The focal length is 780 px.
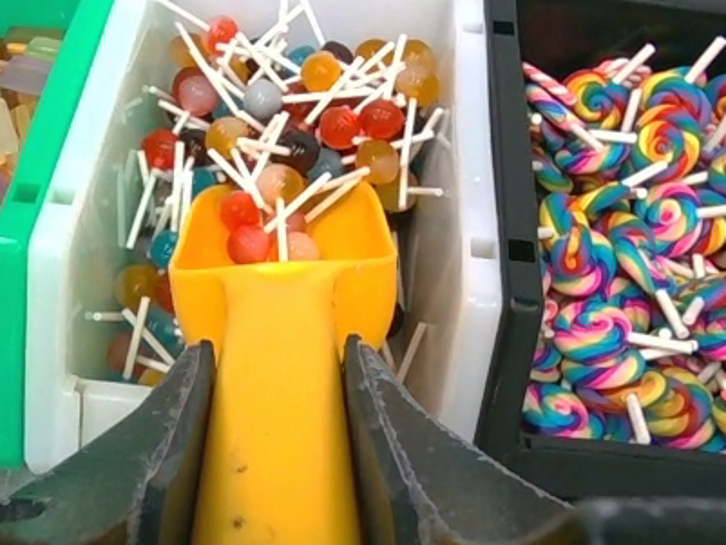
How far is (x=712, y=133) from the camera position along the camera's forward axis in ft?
0.954

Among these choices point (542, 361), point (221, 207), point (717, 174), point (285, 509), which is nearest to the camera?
point (285, 509)

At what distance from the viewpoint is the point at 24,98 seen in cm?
27.5

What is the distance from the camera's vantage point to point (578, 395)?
0.249 meters

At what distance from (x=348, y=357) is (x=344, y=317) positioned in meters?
0.041

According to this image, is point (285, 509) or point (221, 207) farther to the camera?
point (221, 207)

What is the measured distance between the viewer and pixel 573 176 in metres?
0.293

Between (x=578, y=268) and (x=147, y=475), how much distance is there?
0.197m

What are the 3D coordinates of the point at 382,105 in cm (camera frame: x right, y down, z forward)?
(0.6, -5.5, 26.3)

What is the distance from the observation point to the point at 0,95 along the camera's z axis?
27.6 cm

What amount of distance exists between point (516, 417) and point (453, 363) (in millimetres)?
22

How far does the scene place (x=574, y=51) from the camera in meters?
0.294

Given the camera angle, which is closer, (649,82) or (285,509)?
(285,509)

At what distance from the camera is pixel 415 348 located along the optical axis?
24.3 cm

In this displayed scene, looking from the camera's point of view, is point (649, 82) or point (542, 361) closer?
point (542, 361)

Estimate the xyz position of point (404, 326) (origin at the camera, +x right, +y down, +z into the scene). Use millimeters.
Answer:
(13, 18, 262)

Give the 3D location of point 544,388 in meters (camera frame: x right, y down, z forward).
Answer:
(0.056, 0.036, 0.251)

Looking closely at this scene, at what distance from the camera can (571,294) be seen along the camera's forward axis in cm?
26.3

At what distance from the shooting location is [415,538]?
7.2cm

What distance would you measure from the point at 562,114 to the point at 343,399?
0.182 metres

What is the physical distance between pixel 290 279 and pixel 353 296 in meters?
0.020

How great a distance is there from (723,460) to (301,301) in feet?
0.451

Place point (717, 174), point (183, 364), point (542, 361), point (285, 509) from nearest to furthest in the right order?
point (285, 509)
point (183, 364)
point (542, 361)
point (717, 174)
